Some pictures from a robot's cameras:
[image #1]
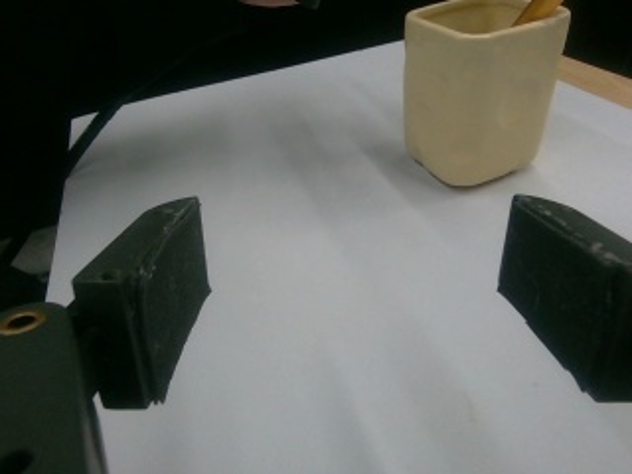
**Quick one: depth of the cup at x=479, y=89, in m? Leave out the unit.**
0.262

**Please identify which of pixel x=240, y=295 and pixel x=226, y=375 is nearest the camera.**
pixel x=226, y=375

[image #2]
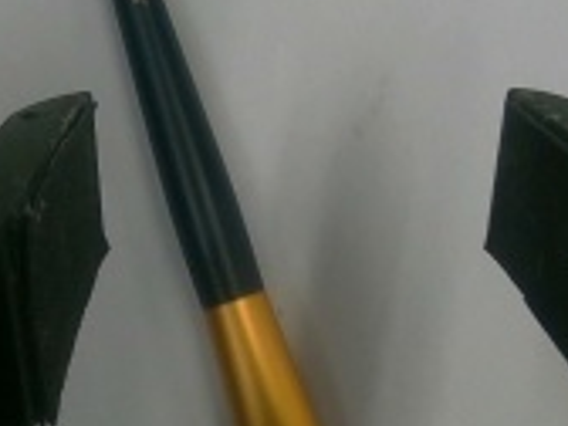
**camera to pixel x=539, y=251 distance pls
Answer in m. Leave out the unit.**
0.096

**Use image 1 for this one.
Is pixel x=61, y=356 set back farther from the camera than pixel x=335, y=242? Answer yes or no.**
No

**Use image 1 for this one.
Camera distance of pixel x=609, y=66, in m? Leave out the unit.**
1.204

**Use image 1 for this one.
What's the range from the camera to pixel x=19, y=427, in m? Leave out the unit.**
0.051

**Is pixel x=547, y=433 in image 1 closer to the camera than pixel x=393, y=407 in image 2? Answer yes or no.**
No

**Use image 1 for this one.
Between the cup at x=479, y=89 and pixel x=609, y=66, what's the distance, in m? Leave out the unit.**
1.262

